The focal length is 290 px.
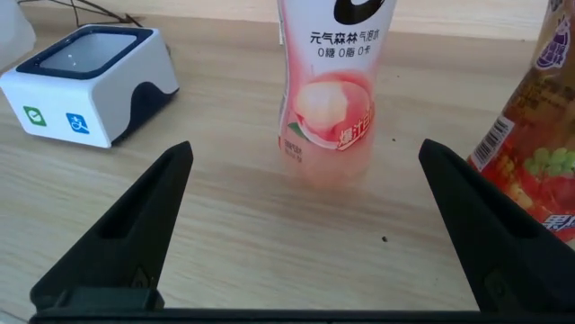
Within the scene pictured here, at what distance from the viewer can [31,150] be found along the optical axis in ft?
0.858

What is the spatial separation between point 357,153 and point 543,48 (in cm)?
10.0

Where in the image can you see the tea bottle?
(539, 154)

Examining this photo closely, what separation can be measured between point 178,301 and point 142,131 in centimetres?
17.4

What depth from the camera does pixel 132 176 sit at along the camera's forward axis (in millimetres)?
233

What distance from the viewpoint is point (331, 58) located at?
13.8 cm

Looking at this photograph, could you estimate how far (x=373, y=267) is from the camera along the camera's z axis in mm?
171

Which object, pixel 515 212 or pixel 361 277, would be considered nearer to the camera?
pixel 515 212

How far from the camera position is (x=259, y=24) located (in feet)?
1.660

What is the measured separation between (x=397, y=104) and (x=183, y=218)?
0.750 feet

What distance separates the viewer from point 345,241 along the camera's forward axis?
0.184 metres

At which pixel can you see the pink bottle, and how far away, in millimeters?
(331, 99), 156 millimeters

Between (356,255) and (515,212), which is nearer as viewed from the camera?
(515,212)

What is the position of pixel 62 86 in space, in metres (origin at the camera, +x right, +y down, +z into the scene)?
(-0.171, -0.058, 0.222)

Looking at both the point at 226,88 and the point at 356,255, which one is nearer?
the point at 356,255

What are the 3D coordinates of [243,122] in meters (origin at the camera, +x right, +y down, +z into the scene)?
(-0.042, -0.039, 0.282)

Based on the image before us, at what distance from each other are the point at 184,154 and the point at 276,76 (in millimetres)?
263

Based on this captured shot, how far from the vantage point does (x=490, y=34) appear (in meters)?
0.418

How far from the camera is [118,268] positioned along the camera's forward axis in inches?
2.66
